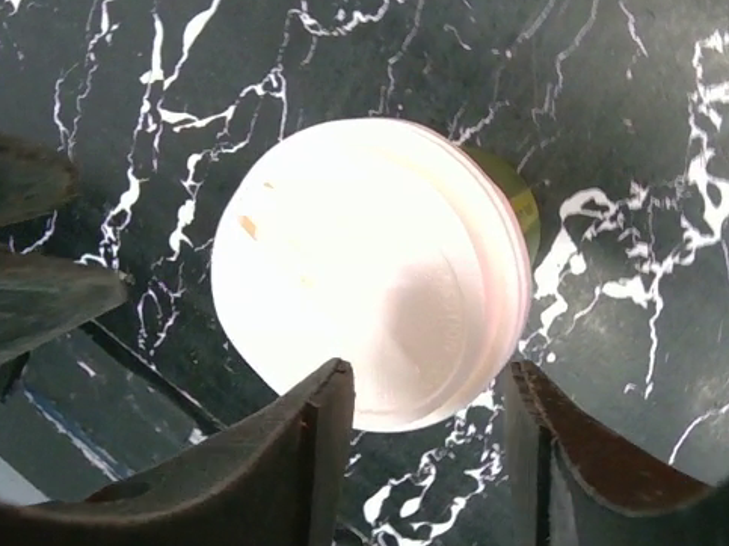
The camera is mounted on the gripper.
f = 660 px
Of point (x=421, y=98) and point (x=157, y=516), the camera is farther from point (x=421, y=98).
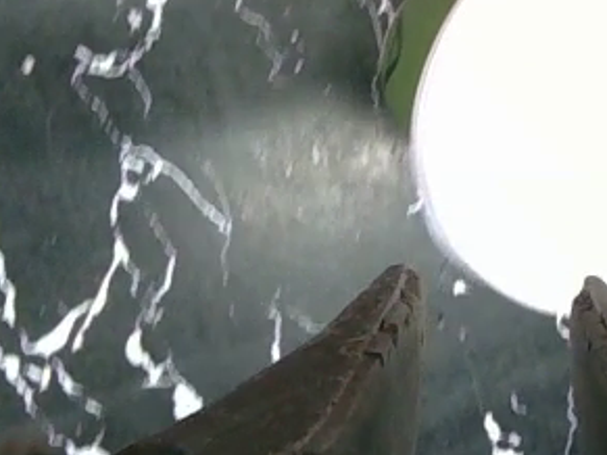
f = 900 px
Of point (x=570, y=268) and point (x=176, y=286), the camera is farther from point (x=176, y=286).
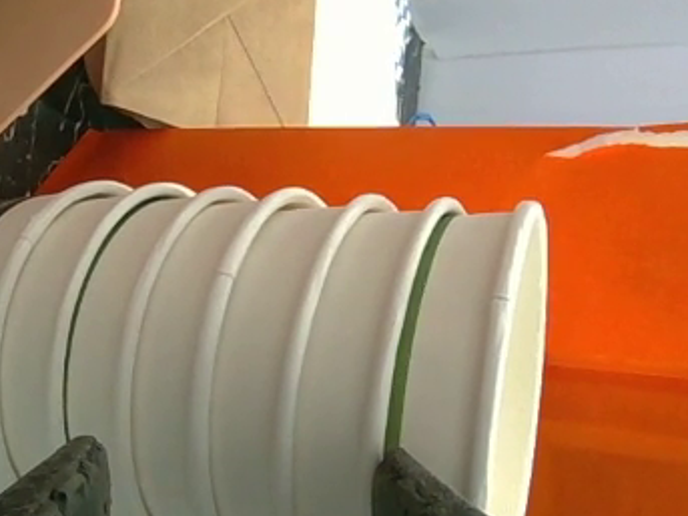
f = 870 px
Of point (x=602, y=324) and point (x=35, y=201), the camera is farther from point (x=602, y=324).
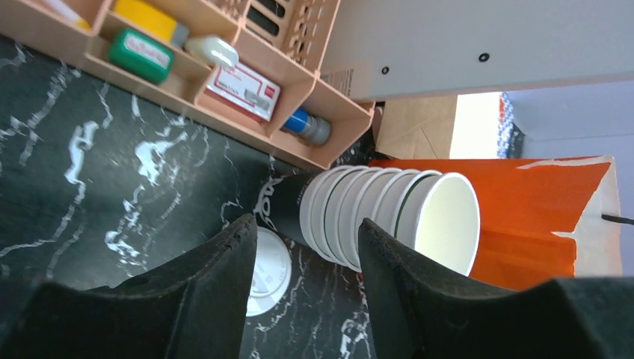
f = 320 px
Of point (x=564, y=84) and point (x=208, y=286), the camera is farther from point (x=564, y=84).
